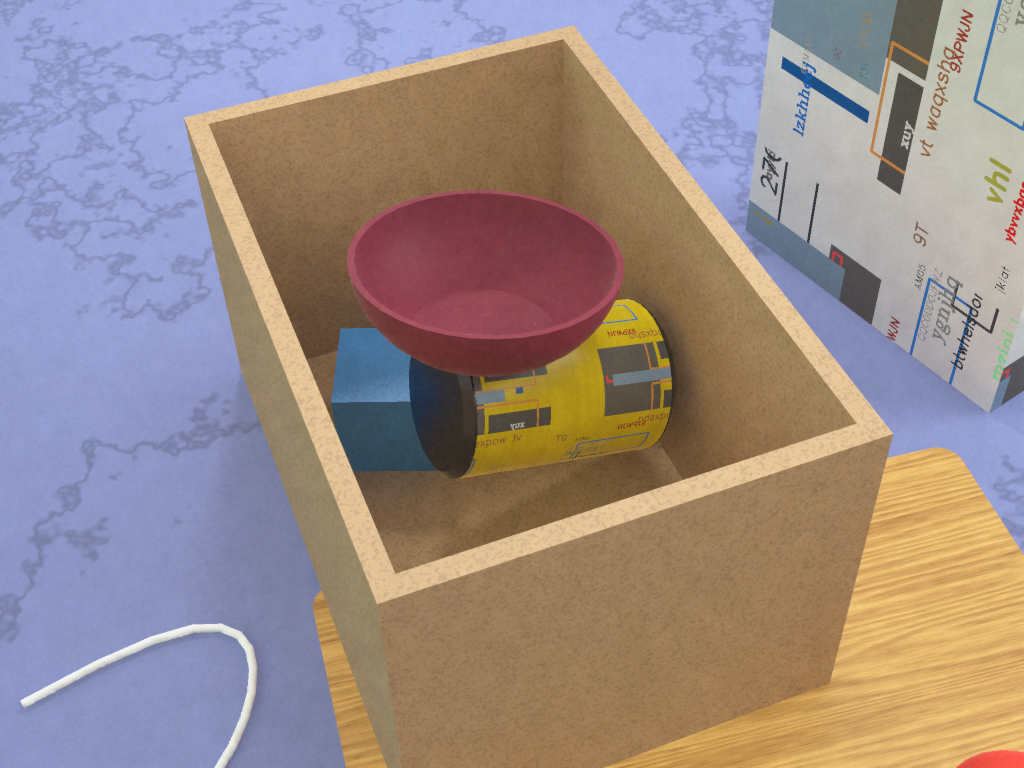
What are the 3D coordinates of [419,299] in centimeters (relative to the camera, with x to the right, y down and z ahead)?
(-4.2, -3.8, 65.2)

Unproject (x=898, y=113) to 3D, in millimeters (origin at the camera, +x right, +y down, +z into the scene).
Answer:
(194, -136, 719)

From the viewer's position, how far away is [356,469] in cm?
74.0

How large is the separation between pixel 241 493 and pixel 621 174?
0.253 m

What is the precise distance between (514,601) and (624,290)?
10.37 inches

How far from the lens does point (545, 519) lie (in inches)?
28.22

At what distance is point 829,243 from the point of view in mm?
811

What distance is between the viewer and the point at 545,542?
0.498m

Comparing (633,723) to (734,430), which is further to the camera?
(734,430)

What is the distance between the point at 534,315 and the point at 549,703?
17.8 cm

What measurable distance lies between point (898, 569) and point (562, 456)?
17.5 cm

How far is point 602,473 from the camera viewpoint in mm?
737

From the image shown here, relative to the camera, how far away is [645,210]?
2.217 feet

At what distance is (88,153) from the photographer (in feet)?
3.089

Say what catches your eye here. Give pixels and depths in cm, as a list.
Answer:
- can (551, 402): 64.7 cm
- block (375, 404): 70.5 cm

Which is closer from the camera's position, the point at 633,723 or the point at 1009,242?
the point at 633,723

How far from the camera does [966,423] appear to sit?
76.0 cm

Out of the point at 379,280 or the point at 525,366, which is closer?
the point at 525,366
